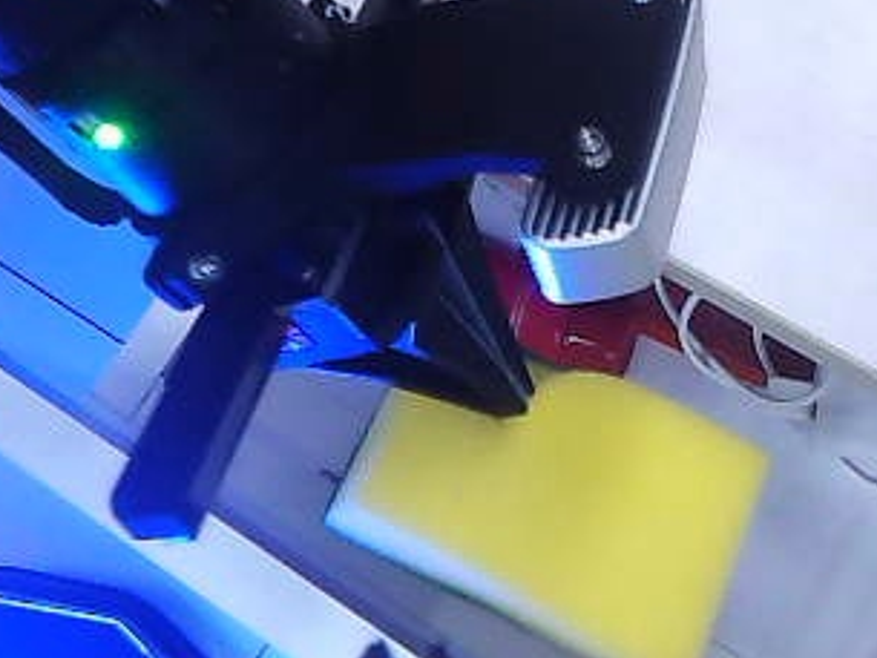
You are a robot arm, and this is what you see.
Q: Please estimate the real-world length of the sponge at (x=565, y=518), taking its longest visible dimension.
a) 3 cm
b) 1 cm
c) 11 cm
d) 6 cm
A: c
Q: How far away does the sponge at (x=565, y=518) sit from the point where this was shot?
a) 34 cm
b) 16 cm
A: a
Q: What's the sponge at (x=565, y=518)'s width?
a) 4 cm
b) 7 cm
A: b
